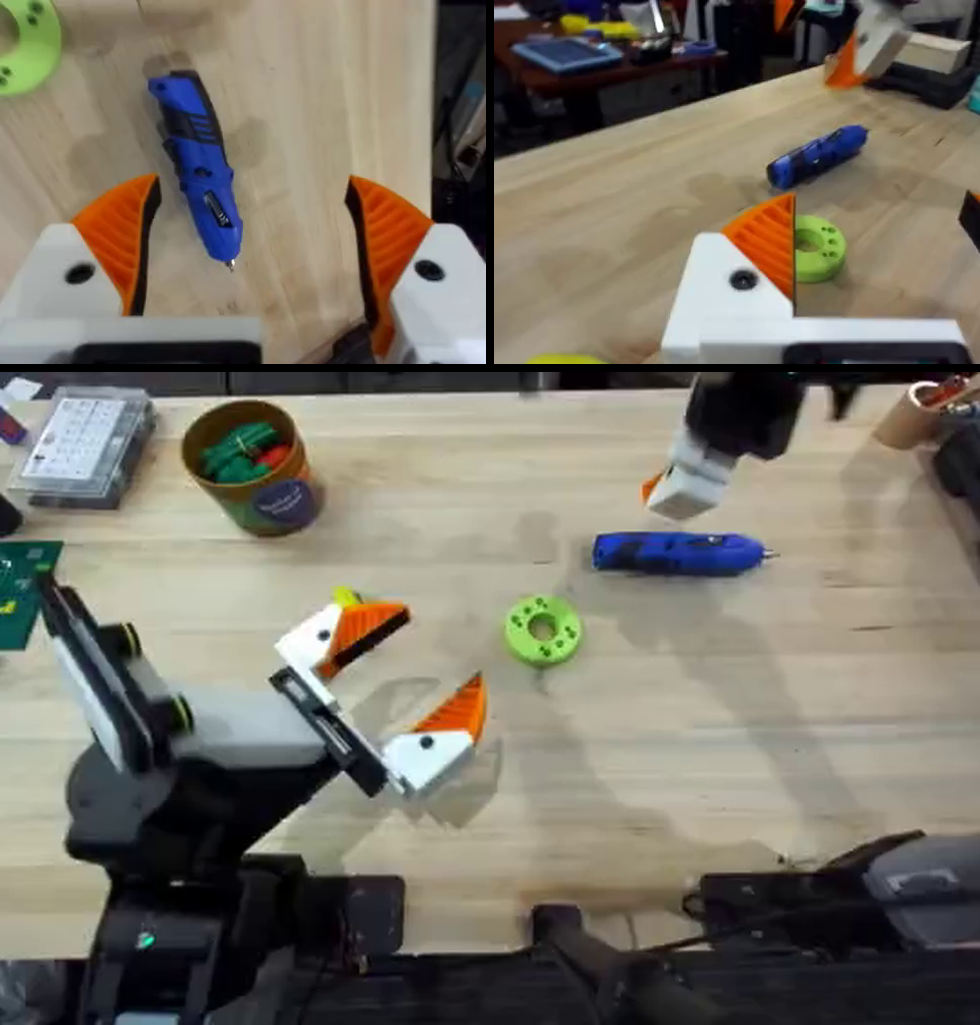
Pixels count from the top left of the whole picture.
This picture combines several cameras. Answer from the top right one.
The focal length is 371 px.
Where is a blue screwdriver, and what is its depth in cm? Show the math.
Position in the image: (816, 156)
Edge pixels: (811, 140), (826, 171)
Size in pixels = √((826 − 811)² + (171 − 140)²) = 34 px
True size ≈ 5.0 cm
Distance = focal length × true size ÷ size in pixels = 371 × 5.0 ÷ 34 = 54.6 cm
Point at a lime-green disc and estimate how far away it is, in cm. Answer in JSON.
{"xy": [818, 248], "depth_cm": 41.1}
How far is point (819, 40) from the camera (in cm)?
297.8
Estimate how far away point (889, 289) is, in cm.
37.8
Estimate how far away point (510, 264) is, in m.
0.37
